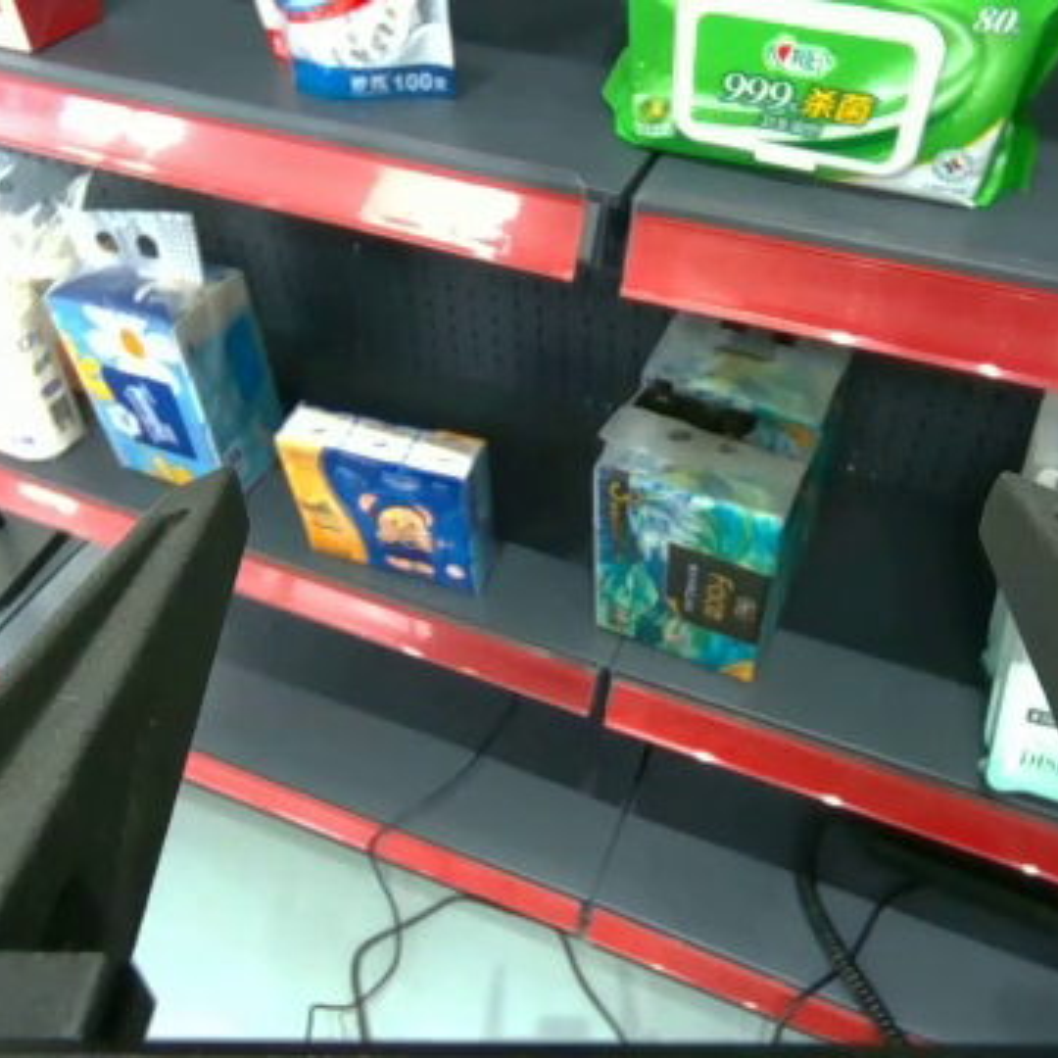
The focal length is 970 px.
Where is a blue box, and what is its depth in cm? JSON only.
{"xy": [160, 339], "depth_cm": 72.6}
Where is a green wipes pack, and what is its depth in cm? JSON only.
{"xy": [859, 92], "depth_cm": 41.7}
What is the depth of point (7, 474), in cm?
87.3
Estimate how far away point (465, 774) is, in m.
1.04
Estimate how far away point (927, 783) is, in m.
0.67
